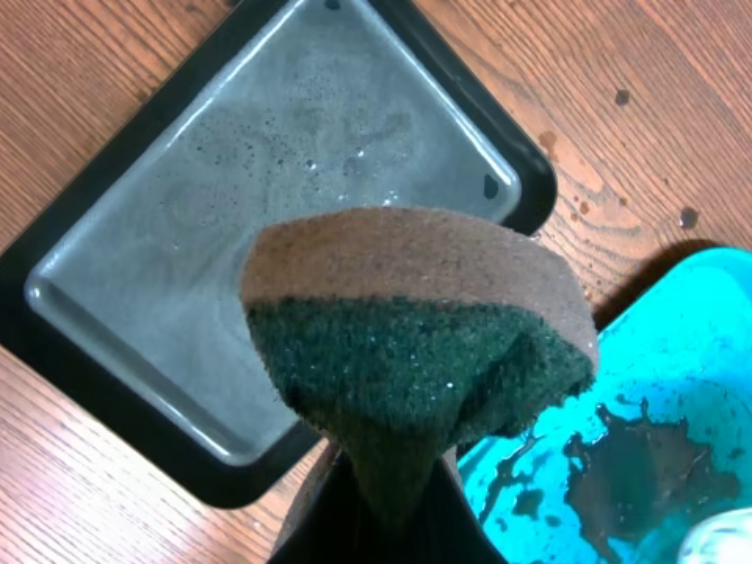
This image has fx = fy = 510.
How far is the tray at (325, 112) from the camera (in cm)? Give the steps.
True span: about 27.3 cm
Edges: (85, 407), (453, 53)
Span in the image = sqrt((453 - 85)^2 + (407 - 53)^2) = 511 px
Depth = focal length * true span / span in the image = 510 * 27.3 / 511 = 27.2 cm
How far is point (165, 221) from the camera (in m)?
0.28
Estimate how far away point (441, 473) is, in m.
0.08
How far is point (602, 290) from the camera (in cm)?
32.9
